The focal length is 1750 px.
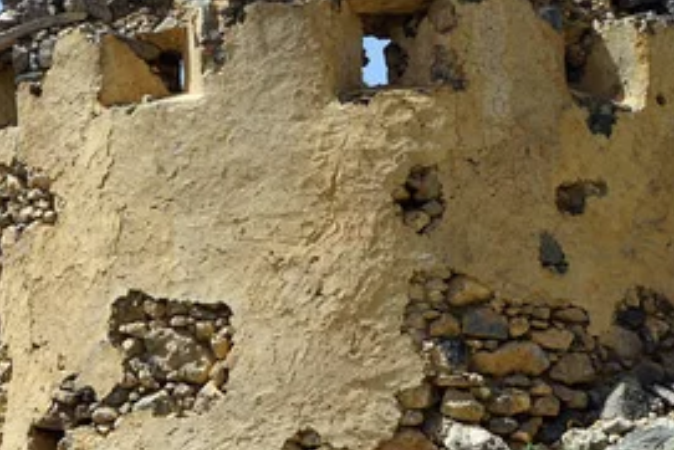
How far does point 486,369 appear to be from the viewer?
10.1m

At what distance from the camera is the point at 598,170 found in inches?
426

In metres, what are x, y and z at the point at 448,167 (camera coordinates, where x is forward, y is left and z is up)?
(10.21, -0.64, 0.33)

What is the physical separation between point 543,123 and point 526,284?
1.00 metres

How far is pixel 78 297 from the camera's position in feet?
35.0

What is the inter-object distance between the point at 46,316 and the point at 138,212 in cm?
103

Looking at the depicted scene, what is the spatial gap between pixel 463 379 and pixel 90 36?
10.5ft

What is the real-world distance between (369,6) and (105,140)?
1812 millimetres

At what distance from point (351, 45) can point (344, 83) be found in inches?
9.5

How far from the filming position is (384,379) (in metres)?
9.91

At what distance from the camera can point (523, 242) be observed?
34.0 ft

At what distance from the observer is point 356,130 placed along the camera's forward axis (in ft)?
33.4

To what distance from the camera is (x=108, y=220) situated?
1056cm

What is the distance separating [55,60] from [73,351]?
6.27 ft

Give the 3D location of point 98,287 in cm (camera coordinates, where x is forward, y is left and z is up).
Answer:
(1053, 144, -38)

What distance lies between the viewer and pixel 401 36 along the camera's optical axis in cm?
1080

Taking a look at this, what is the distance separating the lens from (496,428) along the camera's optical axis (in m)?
10.0

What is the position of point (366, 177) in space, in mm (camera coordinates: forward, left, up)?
(10120, -171, 273)
